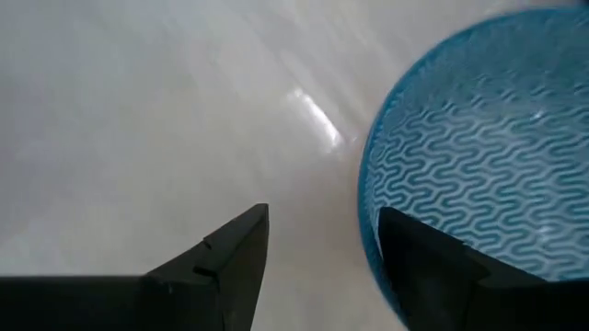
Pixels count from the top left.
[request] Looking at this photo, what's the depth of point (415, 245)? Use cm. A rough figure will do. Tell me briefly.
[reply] Estimated at 8 cm.
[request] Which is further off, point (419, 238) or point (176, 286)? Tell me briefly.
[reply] I think point (419, 238).
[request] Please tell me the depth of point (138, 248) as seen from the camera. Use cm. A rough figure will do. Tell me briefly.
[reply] Approximately 13 cm.
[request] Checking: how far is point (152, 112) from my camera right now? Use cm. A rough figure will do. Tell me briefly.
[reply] It's about 13 cm away.
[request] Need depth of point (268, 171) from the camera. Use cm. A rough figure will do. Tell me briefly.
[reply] 13 cm.
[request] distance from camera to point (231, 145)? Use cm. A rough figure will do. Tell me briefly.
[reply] It's roughly 13 cm from the lens.
